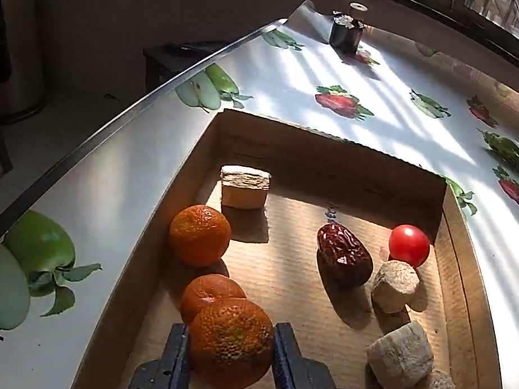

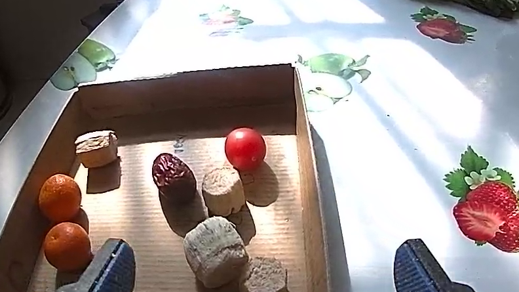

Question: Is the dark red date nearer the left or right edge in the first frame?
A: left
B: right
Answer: B

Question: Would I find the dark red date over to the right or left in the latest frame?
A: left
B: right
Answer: A

